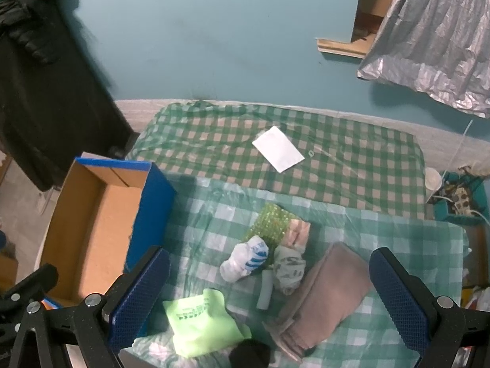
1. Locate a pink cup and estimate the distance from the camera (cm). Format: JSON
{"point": null, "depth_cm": null}
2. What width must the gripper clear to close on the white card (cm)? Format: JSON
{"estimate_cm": 11.7}
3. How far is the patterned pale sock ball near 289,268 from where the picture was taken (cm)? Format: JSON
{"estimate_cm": 35.3}
